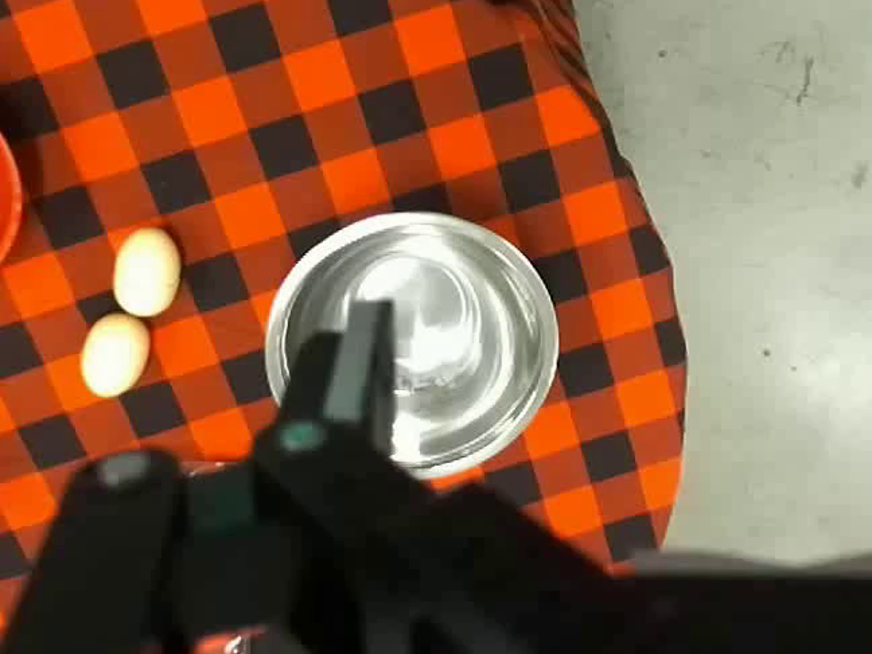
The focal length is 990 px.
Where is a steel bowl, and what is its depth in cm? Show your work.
Location: (486, 318)
Edges: (294, 266), (542, 402)
Apparent span = √((542 - 294)² + (402 - 266)²) = 283 px
Real span ≈ 19.1 cm
Distance = focal length · real span / apparent span = 990 · 19.1 / 283 = 66.8 cm
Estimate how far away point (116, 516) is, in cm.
10.0
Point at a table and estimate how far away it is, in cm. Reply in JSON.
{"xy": [615, 307], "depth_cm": 74.8}
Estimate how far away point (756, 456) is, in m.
1.63
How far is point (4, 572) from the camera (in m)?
0.78
